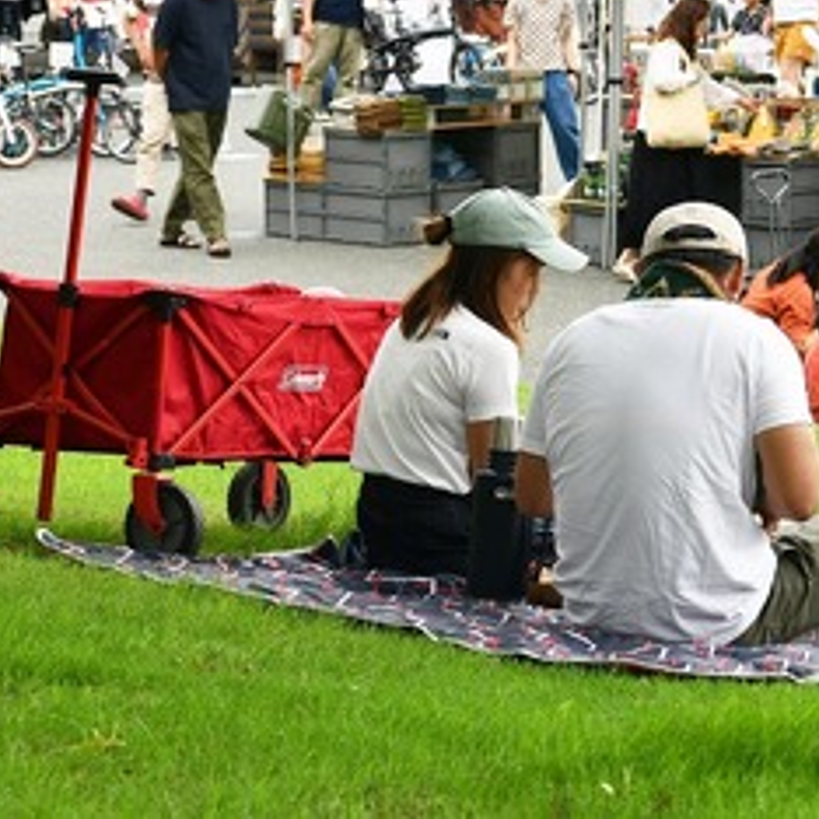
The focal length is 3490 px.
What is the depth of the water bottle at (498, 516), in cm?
874.2
